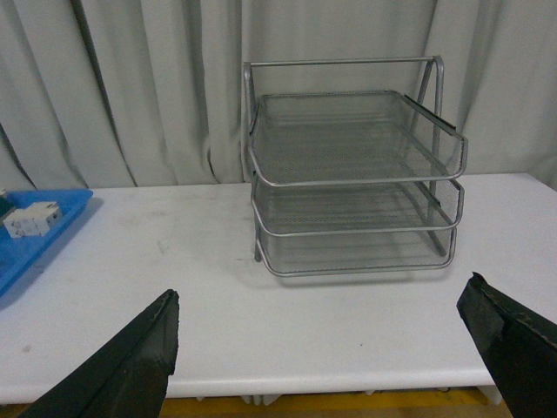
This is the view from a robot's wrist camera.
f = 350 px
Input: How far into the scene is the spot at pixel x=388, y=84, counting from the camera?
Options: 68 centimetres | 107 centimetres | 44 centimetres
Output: 68 centimetres
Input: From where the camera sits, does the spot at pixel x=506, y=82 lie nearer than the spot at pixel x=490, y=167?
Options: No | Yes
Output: Yes
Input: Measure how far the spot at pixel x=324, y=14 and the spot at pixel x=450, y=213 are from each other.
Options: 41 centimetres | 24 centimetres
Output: 41 centimetres
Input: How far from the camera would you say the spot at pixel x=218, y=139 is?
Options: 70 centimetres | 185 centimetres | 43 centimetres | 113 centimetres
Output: 70 centimetres
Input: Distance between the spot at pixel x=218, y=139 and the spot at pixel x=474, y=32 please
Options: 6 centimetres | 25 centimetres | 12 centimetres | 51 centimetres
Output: 51 centimetres
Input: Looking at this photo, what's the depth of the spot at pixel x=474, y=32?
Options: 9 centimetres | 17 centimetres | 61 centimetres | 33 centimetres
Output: 61 centimetres
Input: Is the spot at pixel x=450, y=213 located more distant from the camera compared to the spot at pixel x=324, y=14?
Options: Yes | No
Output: No
